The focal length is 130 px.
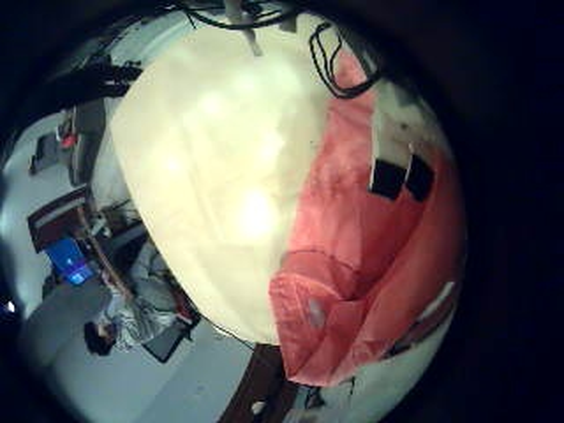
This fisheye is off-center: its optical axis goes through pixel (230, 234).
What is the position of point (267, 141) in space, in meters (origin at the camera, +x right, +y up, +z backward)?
(0.039, 0.100, -0.120)

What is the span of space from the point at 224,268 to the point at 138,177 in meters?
0.26

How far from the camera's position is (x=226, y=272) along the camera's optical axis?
239 mm

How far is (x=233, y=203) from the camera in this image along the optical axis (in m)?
0.17

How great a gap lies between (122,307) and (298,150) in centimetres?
115.0

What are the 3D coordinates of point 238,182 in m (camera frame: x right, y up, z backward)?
(0.010, 0.064, -0.155)

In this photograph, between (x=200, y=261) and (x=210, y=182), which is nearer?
(x=210, y=182)

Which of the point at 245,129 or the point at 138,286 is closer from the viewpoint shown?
the point at 245,129

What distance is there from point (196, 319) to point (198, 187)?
147.7cm

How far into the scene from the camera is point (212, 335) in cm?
157.8

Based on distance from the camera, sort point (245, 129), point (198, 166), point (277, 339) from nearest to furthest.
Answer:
point (245, 129) → point (198, 166) → point (277, 339)

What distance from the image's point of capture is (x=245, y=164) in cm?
14.1

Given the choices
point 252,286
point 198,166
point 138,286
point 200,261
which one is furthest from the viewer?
point 138,286

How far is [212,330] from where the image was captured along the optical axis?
5.462 feet

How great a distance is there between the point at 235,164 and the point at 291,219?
94 mm

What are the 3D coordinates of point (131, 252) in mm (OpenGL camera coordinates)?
(-964, -179, -1092)

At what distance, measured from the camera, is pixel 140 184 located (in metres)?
0.23

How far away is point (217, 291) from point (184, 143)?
29.0 cm

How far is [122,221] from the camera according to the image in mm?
1948

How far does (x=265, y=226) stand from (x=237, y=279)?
0.398 ft

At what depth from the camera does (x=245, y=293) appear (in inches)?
9.71

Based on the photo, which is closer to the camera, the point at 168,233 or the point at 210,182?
the point at 210,182

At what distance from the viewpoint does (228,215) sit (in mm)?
183
